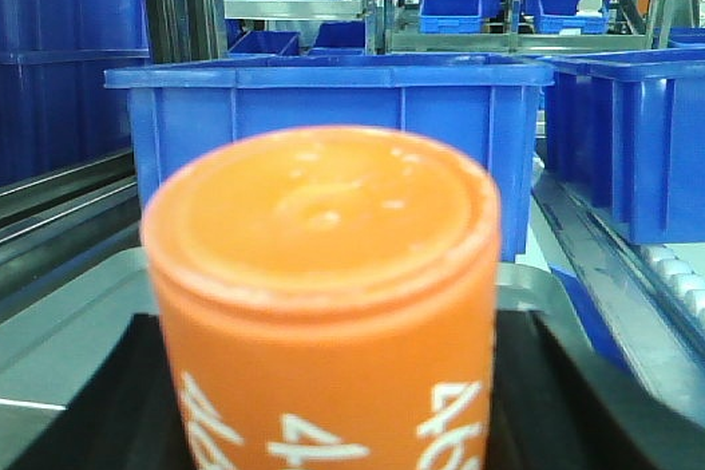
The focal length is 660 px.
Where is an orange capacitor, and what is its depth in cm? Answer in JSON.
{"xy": [324, 279], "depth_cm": 7.1}
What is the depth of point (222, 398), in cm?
7.7
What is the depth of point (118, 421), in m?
0.085
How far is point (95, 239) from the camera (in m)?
0.651
